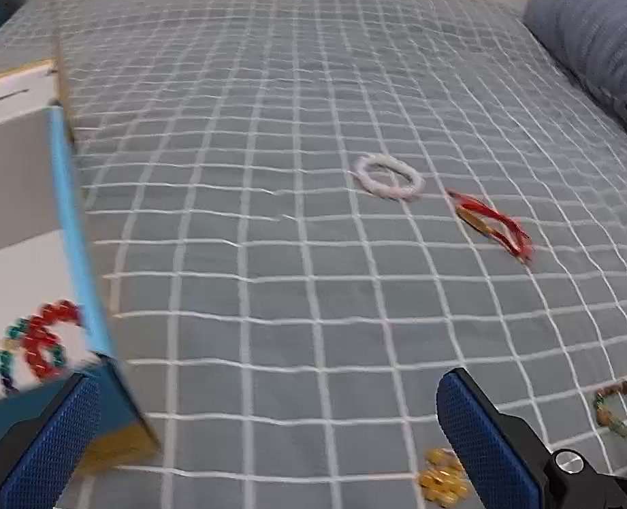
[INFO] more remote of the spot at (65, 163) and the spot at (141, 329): The spot at (141, 329)
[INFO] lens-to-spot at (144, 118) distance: 48 centimetres
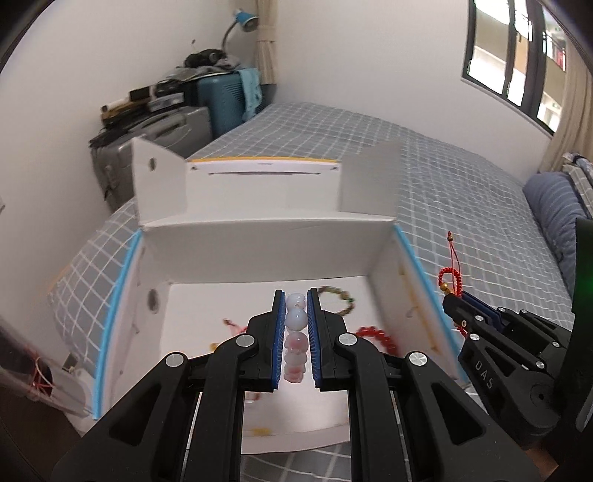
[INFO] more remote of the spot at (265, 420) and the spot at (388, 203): The spot at (388, 203)
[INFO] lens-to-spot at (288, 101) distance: 110 centimetres
